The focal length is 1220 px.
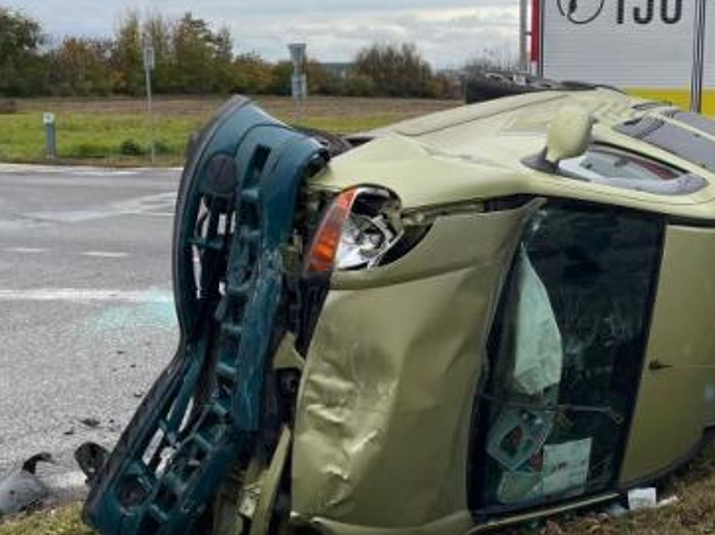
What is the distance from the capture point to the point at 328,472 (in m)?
3.68

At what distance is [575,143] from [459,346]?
84 cm

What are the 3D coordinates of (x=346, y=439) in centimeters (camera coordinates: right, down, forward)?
(-3, 52, 368)

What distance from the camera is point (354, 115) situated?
133 ft

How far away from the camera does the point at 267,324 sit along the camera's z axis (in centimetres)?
371

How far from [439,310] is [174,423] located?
950 millimetres

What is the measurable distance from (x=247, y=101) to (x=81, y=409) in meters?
2.88

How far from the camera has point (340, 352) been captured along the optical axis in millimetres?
3636

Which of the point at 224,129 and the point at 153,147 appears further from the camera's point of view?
the point at 153,147

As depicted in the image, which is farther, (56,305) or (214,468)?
(56,305)

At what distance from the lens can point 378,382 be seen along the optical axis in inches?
144

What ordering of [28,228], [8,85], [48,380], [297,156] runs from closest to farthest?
1. [297,156]
2. [48,380]
3. [28,228]
4. [8,85]

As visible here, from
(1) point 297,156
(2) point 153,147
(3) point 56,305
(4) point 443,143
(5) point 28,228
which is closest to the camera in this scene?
(1) point 297,156

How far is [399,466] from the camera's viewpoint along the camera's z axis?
3.74m

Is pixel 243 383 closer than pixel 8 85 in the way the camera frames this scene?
Yes

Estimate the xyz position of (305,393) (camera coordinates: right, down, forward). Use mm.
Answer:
(-153, 380, 3687)

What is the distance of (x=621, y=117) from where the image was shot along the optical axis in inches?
202

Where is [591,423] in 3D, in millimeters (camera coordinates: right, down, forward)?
(827, 553, 4231)

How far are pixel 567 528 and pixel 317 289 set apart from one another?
1432 millimetres

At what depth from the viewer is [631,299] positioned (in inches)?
164

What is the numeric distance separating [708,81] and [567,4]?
3.92ft

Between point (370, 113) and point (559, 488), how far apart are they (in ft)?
125

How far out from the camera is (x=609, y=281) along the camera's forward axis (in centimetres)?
410
